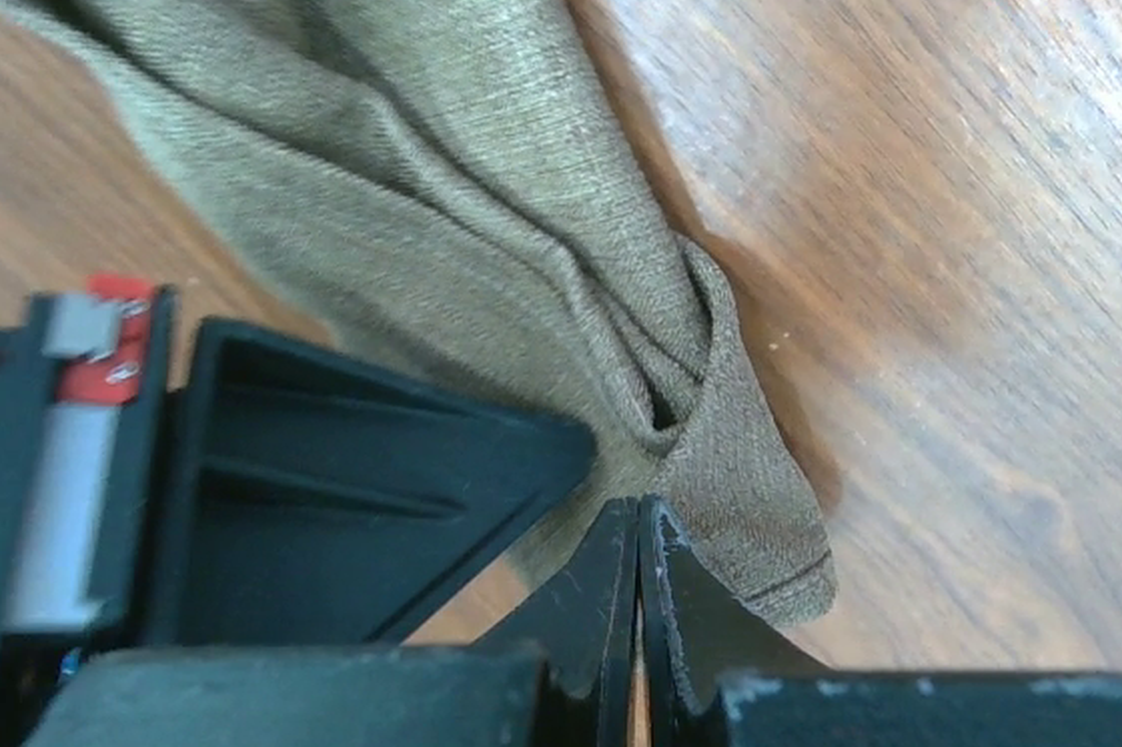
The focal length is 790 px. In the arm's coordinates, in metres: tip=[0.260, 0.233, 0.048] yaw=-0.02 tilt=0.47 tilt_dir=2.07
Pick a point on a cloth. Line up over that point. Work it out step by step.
Cloth: at (371, 101)
Where the gripper would land: (661, 468)
Error right in the image ≈ -0.057 m
Error up in the image ≈ 0.071 m
Image right, in the arm's axes = (cos(yaw), sin(yaw)) = (cos(-0.02), sin(-0.02)) = (1.000, -0.020)
Image up, in the arm's axes = (-sin(yaw), cos(yaw)) = (0.020, 1.000)
Move = error right · image right + error up · image up = -0.057 · (1.000, -0.020) + 0.071 · (0.020, 1.000) = (-0.056, 0.072) m
Target = tip + move = (0.260, 0.233) + (-0.056, 0.072) = (0.204, 0.305) m
Distance to move = √((-0.056)² + 0.072²) = 0.091 m
Lined up already (within 0.02 m)? 0.091 ≥ 0.02, so no
